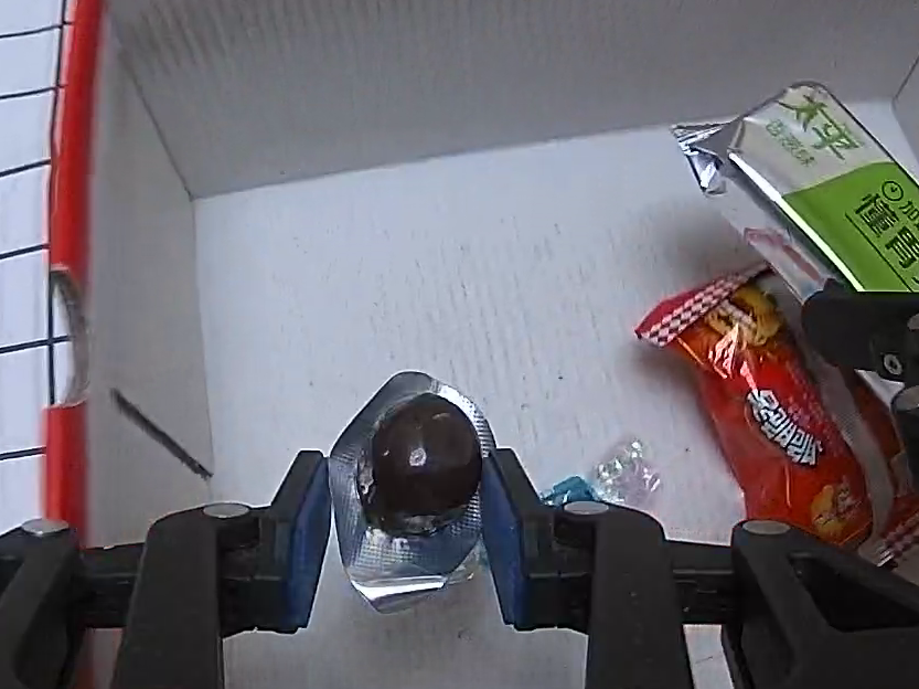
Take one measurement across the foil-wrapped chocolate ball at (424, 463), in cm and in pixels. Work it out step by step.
Physical size ≈ 2.7 cm
Opposite edges: (411, 533), (438, 395)
Size in the image = √((438 - 411)² + (533 - 395)²) = 141 px
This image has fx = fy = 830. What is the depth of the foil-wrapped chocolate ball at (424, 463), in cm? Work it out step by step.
Depth = focal length × physical size / size in the image = 830 × 2.7 / 141 = 15.9 cm
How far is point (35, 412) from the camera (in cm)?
25.5
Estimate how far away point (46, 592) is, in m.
0.080
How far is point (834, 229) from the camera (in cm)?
17.9
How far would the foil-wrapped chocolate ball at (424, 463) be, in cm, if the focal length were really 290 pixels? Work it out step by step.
Depth = focal length × physical size / size in the image = 290 × 2.7 / 141 = 5.6 cm
